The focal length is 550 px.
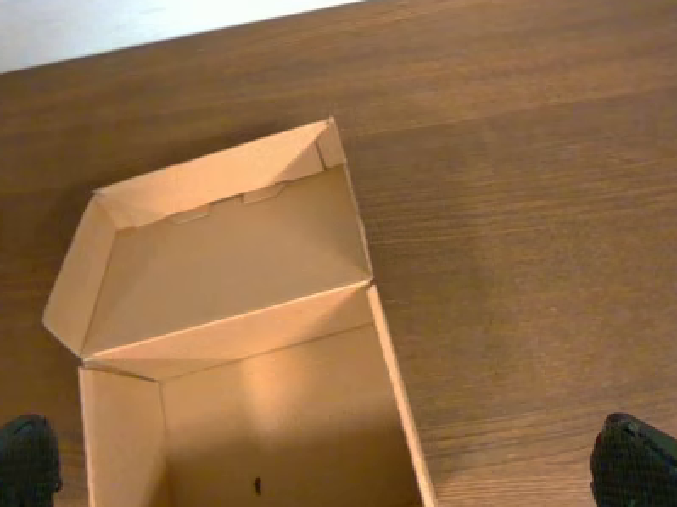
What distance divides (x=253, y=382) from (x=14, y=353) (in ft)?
0.716

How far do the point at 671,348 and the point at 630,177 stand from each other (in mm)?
134

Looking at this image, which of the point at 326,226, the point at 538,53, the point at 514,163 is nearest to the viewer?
the point at 326,226

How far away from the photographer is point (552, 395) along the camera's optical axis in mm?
390

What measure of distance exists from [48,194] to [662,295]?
53.1 cm

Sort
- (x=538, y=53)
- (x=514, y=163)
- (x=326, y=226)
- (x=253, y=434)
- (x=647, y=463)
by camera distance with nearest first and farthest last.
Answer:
(x=647, y=463) < (x=326, y=226) < (x=253, y=434) < (x=514, y=163) < (x=538, y=53)

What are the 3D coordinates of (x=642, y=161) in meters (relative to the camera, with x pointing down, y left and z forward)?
(-0.072, -0.239, 0.433)

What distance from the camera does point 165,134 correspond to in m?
0.517

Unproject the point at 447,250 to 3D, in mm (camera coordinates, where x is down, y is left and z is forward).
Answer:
(-3, -85, 436)

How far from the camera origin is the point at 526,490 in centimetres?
37.3

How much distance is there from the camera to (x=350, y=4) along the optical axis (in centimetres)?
53.0

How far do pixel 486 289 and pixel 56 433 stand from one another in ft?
1.181

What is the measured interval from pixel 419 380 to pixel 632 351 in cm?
15.0

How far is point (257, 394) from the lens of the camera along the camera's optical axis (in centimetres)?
42.4

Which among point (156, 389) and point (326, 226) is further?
point (156, 389)

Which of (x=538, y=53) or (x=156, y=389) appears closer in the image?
(x=156, y=389)

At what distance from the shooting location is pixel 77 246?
39.3 centimetres

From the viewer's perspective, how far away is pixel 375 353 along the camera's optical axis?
1.375 ft

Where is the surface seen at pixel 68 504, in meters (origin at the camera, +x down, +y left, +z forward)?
(0.194, 0.208, 0.421)

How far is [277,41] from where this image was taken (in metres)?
0.530

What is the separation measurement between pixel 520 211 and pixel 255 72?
0.277 metres

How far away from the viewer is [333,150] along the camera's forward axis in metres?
0.427

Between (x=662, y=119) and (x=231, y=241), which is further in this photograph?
(x=662, y=119)
